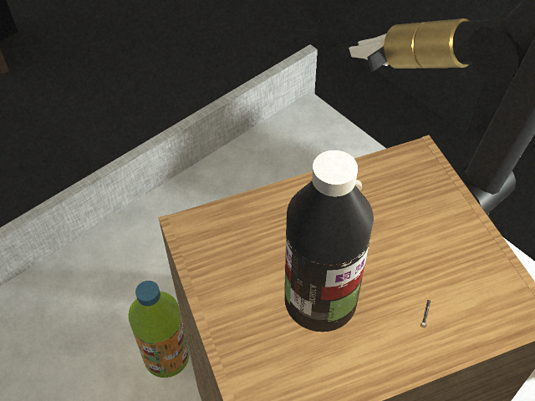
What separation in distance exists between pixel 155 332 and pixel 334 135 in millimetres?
571

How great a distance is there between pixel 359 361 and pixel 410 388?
46 millimetres

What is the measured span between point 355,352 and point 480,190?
0.517 metres

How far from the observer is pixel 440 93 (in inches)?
99.76

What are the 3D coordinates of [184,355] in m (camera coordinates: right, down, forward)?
(-0.121, 0.225, 0.986)

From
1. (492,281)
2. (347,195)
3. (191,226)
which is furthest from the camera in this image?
(191,226)

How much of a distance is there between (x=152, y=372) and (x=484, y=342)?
56.7 centimetres

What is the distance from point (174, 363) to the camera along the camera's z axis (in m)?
0.974

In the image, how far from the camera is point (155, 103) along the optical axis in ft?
8.748

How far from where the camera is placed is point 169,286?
1.095m

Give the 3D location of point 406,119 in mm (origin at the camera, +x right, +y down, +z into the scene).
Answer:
(534, -313, 2603)

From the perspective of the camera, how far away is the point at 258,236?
637 millimetres

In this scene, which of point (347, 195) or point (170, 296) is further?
point (170, 296)

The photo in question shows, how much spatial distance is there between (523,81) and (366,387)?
47.1 cm

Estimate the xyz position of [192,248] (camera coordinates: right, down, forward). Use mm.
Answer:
(-69, 45, 629)

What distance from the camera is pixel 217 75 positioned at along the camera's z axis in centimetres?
276.0

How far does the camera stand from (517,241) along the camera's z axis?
225.4 centimetres

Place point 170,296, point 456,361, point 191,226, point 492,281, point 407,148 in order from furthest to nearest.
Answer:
point 170,296 → point 407,148 → point 191,226 → point 492,281 → point 456,361

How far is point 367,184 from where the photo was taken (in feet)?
2.212

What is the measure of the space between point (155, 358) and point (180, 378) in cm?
7.1

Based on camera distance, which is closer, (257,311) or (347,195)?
(347,195)

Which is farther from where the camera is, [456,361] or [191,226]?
[191,226]

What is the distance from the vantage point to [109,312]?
106.7cm
